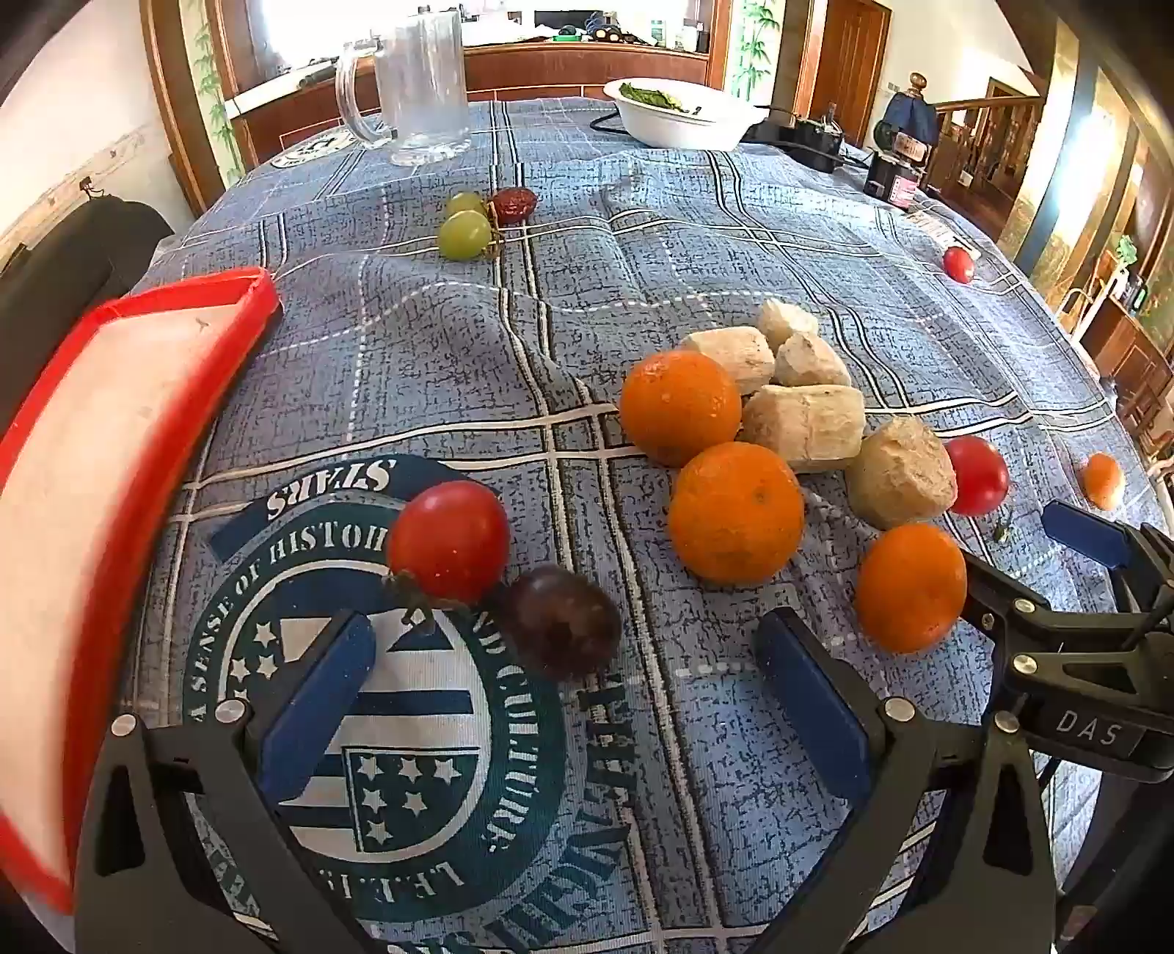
Teleop here, how wide is the dark purple grape so I can set the jaws in centimetres? Leave out the unit. Answer: 2.4
Which object has the greater depth, the red tomato or the blue checked tablecloth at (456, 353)? Answer: blue checked tablecloth
Tell me the distance from the viewpoint to the dark purple grape. Use centimetres. Leave out the unit. Answer: 9.4
i need the depth for the red date
Use centimetres. Leave out the unit. Answer: 22.0
